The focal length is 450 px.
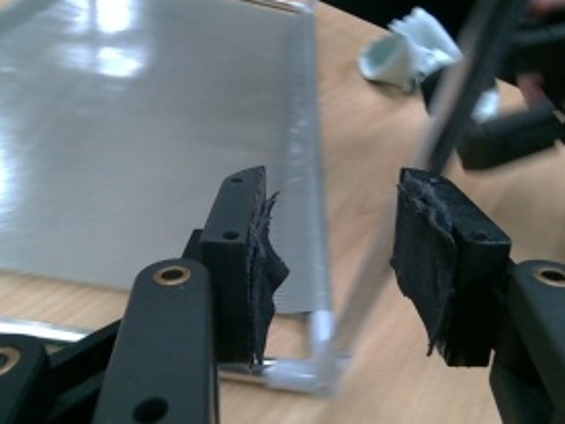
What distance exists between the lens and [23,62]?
316mm

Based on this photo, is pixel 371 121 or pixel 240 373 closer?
pixel 240 373

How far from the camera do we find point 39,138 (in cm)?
25.7

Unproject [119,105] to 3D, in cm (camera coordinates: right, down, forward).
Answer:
(-11.0, -7.2, 30.0)

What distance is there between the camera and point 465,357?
80mm

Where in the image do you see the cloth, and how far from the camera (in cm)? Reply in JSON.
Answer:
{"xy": [408, 48], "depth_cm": 38.1}

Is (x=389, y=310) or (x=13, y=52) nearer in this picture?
(x=389, y=310)

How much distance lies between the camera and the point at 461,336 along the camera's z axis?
0.078 metres

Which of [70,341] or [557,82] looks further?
[557,82]

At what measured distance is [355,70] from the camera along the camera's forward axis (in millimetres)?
434

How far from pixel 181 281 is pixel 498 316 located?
0.175 ft

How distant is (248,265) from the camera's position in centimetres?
7.8

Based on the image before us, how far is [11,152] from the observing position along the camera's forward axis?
24.3cm

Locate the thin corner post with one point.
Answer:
(469, 66)

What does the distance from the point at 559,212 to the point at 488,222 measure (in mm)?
287

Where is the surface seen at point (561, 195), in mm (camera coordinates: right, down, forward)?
(213, -13, 334)

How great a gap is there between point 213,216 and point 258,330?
0.075 feet

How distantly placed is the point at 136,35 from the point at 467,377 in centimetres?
36.6

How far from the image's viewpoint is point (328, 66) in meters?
0.428
